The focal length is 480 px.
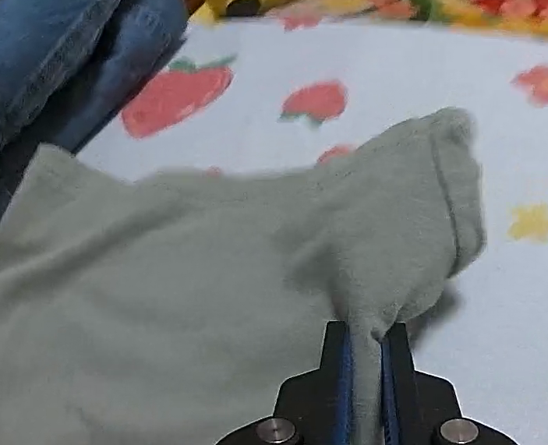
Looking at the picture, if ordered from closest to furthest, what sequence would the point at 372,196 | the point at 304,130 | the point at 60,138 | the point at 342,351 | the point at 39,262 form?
the point at 342,351
the point at 372,196
the point at 39,262
the point at 304,130
the point at 60,138

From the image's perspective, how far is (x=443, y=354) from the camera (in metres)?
0.137

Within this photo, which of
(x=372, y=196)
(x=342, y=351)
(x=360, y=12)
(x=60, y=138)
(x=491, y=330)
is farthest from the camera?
(x=360, y=12)

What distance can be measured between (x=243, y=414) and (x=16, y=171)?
0.690 ft

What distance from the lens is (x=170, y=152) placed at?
0.826 ft

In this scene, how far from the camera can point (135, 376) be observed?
0.157 m

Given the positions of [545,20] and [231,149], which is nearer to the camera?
[231,149]

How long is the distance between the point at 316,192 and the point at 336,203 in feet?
0.049

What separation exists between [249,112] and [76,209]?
10.2 centimetres

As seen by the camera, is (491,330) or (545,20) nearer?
(491,330)

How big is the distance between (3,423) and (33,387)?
0.021 metres

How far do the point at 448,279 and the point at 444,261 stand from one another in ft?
0.060

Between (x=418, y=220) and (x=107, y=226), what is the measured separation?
0.131 meters

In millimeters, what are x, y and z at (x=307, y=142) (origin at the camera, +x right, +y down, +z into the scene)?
(15, -37, 221)

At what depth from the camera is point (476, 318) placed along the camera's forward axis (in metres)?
0.140

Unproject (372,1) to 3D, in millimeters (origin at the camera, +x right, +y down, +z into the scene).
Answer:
(177, -425, 850)

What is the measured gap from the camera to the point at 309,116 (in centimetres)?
23.3

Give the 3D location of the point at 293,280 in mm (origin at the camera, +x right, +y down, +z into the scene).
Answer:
(6, 19, 160)

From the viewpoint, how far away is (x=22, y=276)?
19.7cm

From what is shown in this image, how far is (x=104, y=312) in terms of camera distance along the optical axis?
0.588 ft

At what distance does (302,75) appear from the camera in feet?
0.854

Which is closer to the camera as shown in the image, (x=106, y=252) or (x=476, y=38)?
(x=106, y=252)

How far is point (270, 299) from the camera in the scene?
160mm
